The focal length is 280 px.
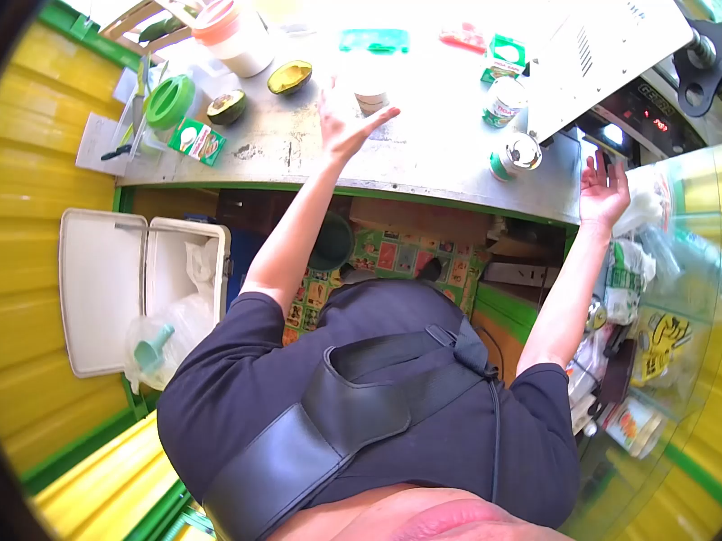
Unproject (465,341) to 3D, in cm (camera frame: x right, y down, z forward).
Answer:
(10.5, 7.3, 26.4)

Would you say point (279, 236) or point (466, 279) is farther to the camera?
point (466, 279)

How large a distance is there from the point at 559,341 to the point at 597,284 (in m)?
0.313

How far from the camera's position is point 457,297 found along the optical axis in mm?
1359

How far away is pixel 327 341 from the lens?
265 millimetres

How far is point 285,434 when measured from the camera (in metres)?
0.167

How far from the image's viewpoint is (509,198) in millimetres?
490

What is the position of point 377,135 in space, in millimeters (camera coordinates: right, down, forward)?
(30, -268, 510)

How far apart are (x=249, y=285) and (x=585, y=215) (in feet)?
1.790

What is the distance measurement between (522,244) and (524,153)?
813mm

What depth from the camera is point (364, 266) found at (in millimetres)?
1439

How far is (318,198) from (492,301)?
92.8 cm

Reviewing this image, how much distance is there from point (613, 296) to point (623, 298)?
0.030 metres

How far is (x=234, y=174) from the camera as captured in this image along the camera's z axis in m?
0.549

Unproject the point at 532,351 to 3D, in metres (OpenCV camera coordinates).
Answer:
(0.266, 0.132, 0.365)

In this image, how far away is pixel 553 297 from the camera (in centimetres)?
36.8

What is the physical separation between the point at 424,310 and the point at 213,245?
65.0 cm

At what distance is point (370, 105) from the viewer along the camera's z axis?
0.437 meters

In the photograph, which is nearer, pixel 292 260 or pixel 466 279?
pixel 292 260

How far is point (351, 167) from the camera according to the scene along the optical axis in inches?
20.44
